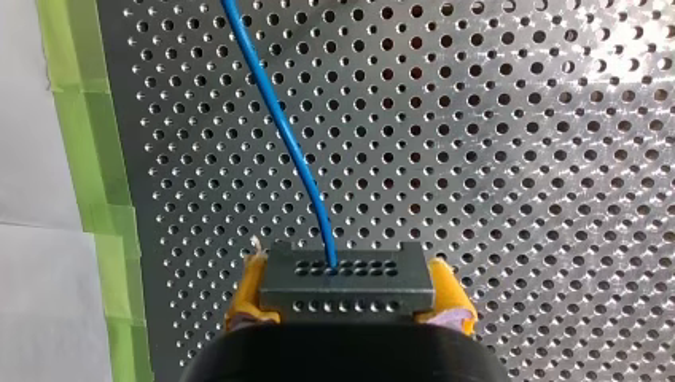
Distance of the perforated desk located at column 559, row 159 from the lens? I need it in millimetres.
343

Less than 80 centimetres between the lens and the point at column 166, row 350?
Yes.

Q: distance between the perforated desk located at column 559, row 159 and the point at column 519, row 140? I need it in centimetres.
3.1

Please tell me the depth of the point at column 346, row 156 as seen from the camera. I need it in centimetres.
36.3

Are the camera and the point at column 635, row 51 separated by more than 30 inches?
No.

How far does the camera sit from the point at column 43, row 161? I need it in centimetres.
40.3

